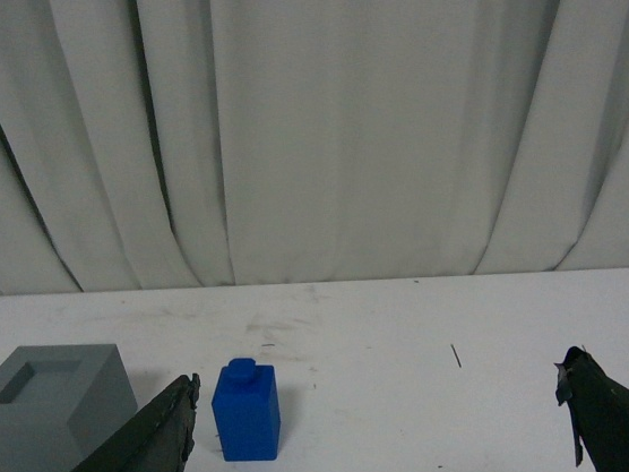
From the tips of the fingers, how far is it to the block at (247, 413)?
27.3 centimetres
